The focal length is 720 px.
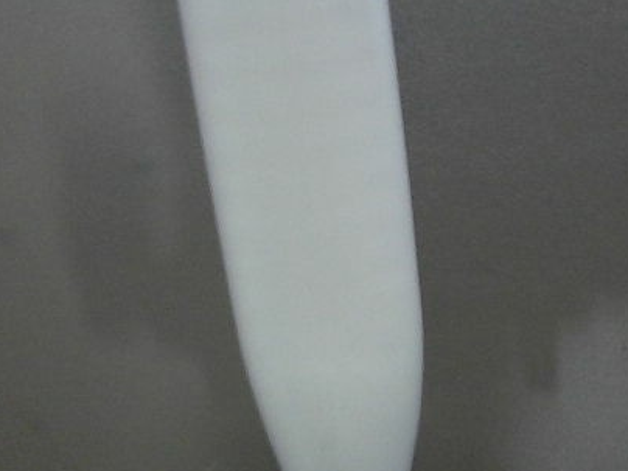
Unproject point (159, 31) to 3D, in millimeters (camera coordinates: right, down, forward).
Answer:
(-41, -55, 195)

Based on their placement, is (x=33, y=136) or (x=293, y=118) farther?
(x=33, y=136)

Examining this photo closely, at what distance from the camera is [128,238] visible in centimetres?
20.8

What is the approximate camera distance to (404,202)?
0.190 meters

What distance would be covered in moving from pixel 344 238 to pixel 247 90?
0.044m

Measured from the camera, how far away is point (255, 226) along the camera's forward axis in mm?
184

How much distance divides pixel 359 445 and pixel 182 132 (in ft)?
0.323

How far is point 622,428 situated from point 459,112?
0.341 ft

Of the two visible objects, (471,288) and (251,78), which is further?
(471,288)

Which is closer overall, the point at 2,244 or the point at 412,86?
the point at 412,86

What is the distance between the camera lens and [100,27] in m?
0.197

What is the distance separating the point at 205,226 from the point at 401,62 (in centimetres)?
7.1

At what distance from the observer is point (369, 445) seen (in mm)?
198

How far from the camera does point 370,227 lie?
0.184 meters

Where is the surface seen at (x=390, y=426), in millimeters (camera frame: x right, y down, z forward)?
(21, 53, 199)

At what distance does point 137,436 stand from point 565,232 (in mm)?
139

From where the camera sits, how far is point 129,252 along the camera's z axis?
209 millimetres

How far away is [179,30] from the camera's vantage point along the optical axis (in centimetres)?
19.5

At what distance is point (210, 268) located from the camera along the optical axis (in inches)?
8.17

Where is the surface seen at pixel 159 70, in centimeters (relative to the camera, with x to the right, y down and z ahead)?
(-4.2, -4.5, 19.8)

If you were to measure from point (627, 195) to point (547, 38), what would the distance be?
48 millimetres
